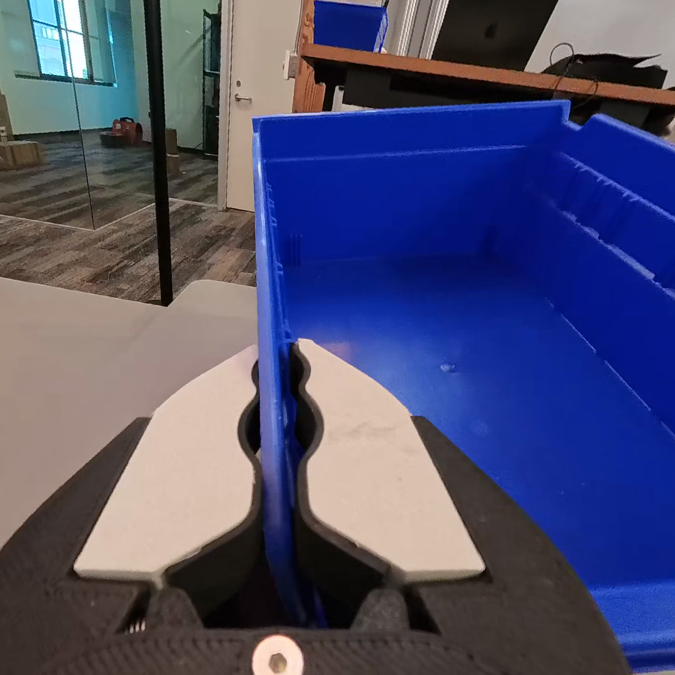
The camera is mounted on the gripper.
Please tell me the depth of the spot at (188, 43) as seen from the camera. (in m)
4.54
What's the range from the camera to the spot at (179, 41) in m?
4.52
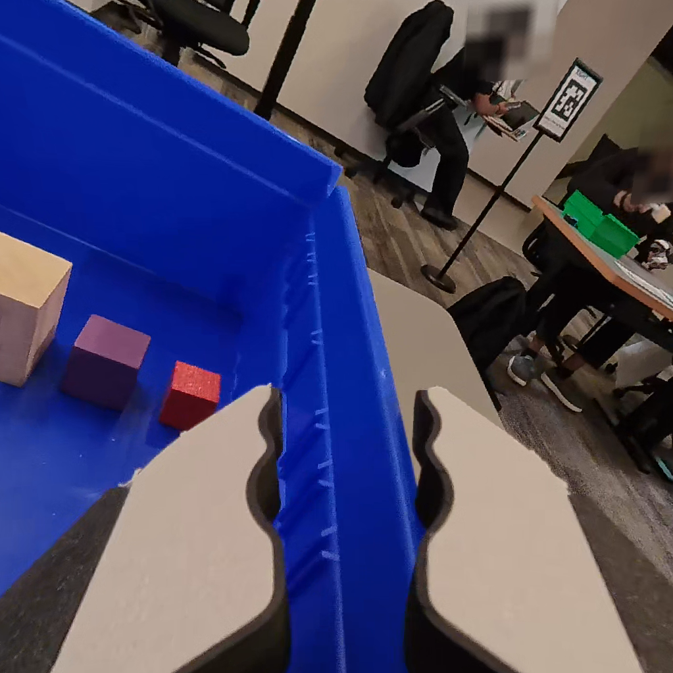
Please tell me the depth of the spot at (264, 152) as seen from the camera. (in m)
0.30
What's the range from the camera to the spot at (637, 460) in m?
2.59
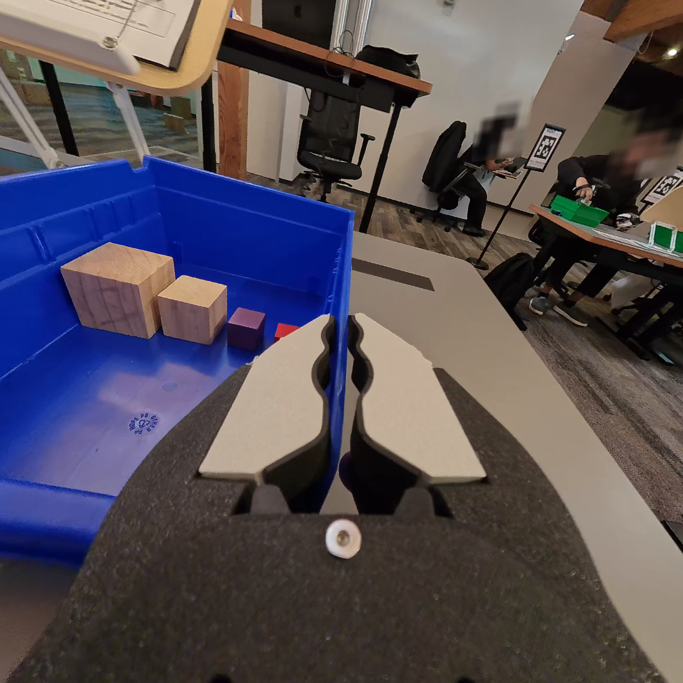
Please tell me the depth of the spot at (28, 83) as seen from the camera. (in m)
3.60
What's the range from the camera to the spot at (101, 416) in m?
0.18
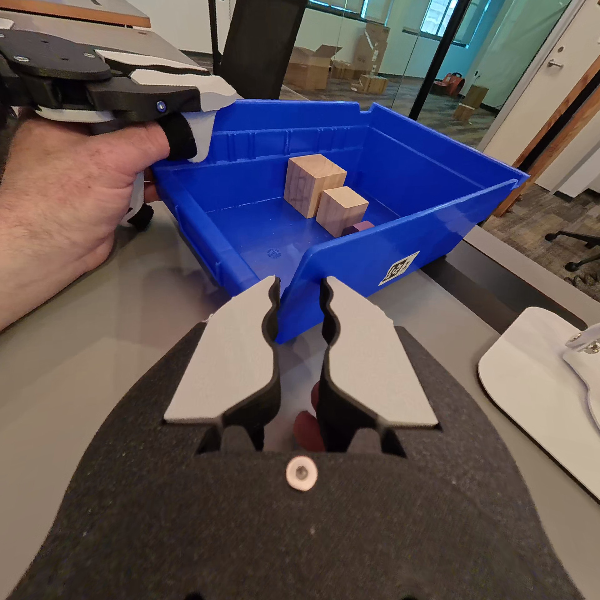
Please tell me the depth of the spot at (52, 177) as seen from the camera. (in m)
0.15
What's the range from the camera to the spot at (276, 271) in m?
0.24
